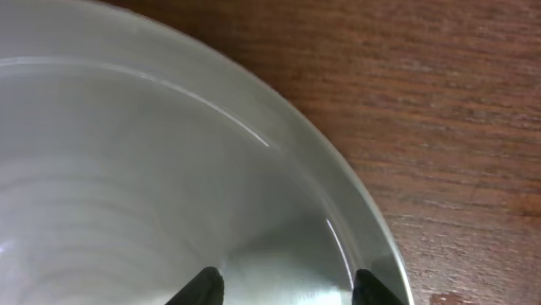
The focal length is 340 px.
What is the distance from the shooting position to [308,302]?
0.11 m

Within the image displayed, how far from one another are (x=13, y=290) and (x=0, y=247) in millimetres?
15

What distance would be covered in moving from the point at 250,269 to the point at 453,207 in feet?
0.24

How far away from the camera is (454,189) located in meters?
0.12

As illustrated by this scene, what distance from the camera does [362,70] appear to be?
11.4 centimetres

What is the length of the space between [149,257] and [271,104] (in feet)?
0.21

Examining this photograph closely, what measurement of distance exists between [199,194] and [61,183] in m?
0.04

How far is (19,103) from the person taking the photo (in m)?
0.11

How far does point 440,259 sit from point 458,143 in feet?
0.14

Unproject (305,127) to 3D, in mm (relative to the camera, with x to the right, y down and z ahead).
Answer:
(11, -8, 109)

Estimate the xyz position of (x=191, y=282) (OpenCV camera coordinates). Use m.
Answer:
(-0.019, 0.031, 0.081)

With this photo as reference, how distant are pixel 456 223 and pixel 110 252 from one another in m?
0.12

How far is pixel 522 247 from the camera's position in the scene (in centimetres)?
11.6

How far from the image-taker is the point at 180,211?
111mm

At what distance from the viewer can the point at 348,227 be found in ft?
0.36

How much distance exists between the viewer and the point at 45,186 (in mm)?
111

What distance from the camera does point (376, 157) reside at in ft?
0.38

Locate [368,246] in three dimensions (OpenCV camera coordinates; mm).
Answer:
(32, 31, 111)
